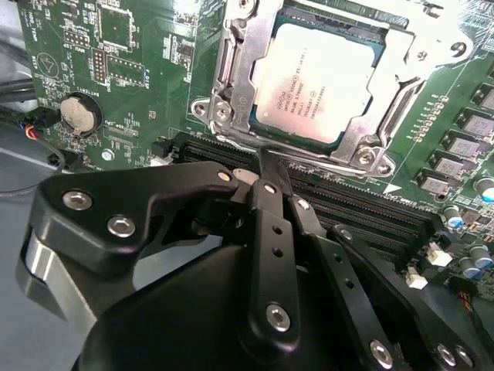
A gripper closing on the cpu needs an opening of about 49 mm.
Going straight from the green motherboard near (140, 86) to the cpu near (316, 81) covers 88 mm.
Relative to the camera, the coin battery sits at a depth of 165 mm.
